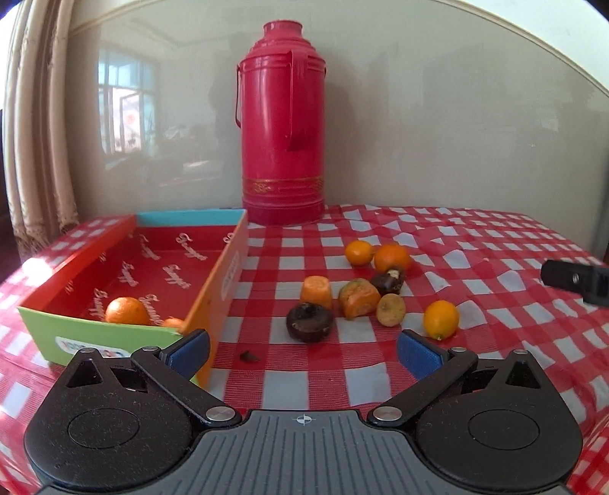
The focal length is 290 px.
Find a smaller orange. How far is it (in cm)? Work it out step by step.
Location: (359, 253)
Edges: (359, 240), (359, 267)
Apparent span = 267 - 240 = 27 px
Real span ≈ 3.2 cm
Distance = focal length * real span / apparent span = 290 * 3.2 / 27 = 34.4 cm
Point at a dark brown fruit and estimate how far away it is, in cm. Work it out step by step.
Location: (310, 322)
Edges: (287, 313), (329, 332)
Apparent span = sqrt((329 - 287)^2 + (332 - 313)^2) = 46 px
Real span ≈ 3.6 cm
Distance = focal length * real span / apparent span = 290 * 3.6 / 46 = 22.7 cm
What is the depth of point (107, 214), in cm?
59.4
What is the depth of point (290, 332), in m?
0.221
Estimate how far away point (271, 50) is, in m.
0.345
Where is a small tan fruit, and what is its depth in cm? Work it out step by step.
Location: (391, 308)
Edges: (391, 293), (391, 326)
Apparent span = 326 - 293 = 33 px
Real span ≈ 2.8 cm
Distance = focal length * real span / apparent span = 290 * 2.8 / 33 = 24.6 cm
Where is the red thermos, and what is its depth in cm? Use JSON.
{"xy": [282, 125], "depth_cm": 39.7}
